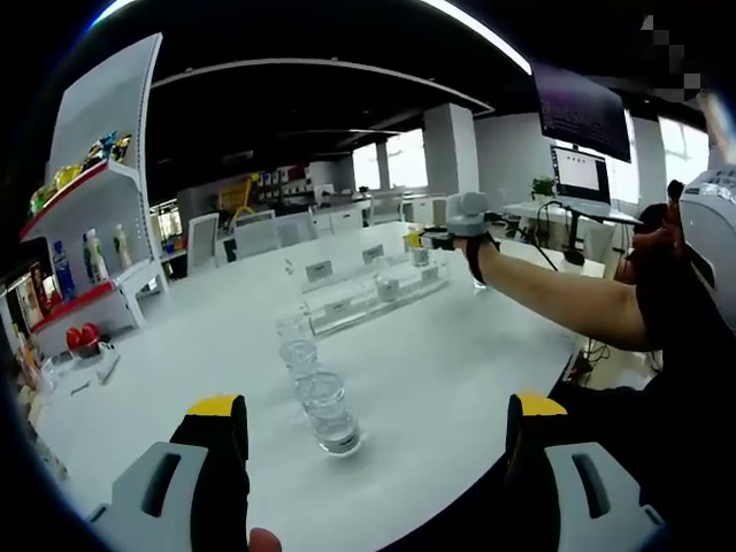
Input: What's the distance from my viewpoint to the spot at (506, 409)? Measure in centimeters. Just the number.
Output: 22.4
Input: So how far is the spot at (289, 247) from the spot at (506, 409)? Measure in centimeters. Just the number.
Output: 115.1
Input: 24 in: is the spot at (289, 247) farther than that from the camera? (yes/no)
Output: yes
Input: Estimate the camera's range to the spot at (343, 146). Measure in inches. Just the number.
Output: 220.4
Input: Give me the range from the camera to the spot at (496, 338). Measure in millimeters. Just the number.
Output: 352
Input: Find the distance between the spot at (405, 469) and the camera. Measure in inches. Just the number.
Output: 7.1
